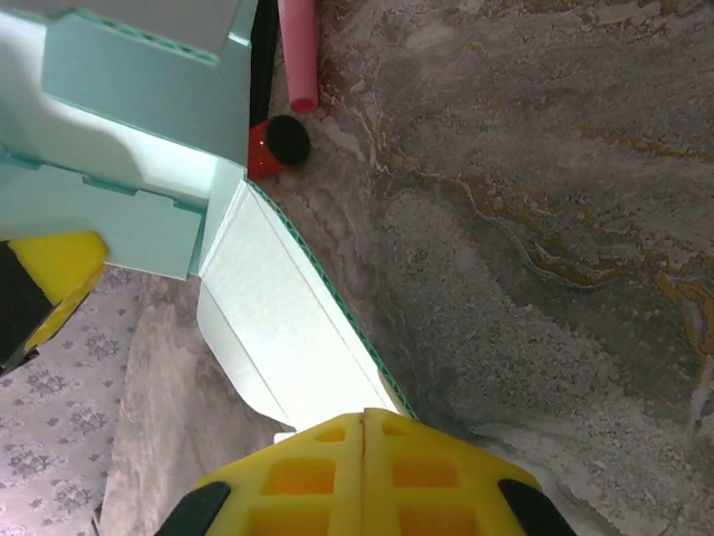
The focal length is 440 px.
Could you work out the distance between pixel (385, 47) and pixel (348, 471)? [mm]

274 millimeters.

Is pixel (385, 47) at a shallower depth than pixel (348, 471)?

No.

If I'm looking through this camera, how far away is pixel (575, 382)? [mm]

153 millimeters.

